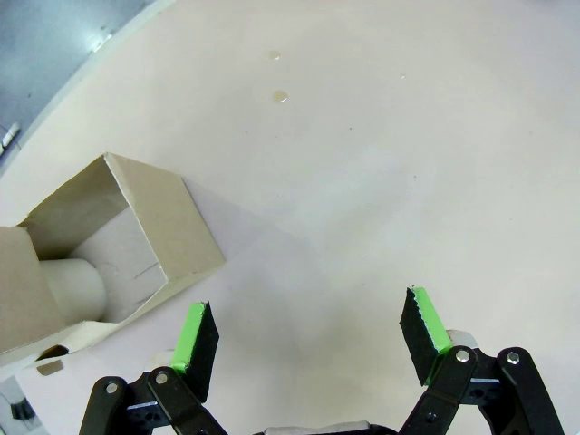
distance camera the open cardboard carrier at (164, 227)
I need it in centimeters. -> roughly 18 centimeters
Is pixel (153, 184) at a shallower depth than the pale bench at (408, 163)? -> yes
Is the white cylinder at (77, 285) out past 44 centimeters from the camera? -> no
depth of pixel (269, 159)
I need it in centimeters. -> roughly 25 centimeters
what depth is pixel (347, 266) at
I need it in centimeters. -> roughly 23 centimeters
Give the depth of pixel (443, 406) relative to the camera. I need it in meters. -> roughly 0.07 meters
